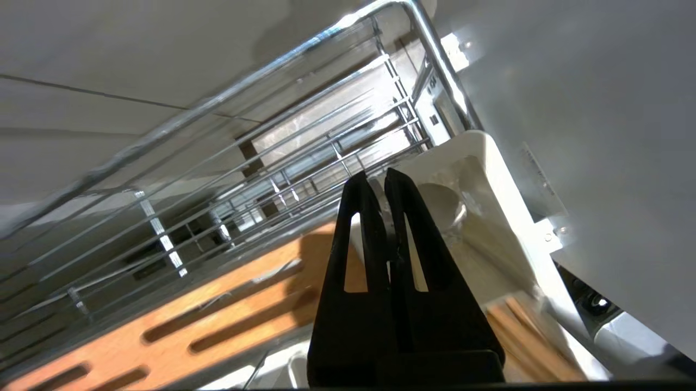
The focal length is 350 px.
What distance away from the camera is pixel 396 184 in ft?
0.39

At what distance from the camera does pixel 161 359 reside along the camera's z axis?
6.82 inches

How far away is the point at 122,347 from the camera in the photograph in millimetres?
174
